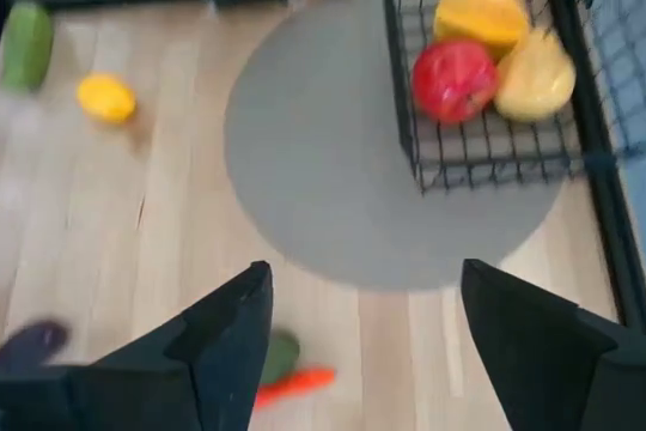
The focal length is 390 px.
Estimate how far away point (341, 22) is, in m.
0.478
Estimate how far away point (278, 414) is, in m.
0.352
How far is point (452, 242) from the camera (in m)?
0.386
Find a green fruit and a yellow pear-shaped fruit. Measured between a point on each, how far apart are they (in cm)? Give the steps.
Green fruit: pixel (29, 31), depth ≈ 47.3 cm
Yellow pear-shaped fruit: pixel (103, 93), depth ≈ 42.8 cm
Gap across the image ≈ 15.0 cm
Depth gap = 47.3 - 42.8 = 4.5 cm
Distance = √(gap across the image² + depth gap²) = √(15.0² + 4.5²) = 15.7 cm
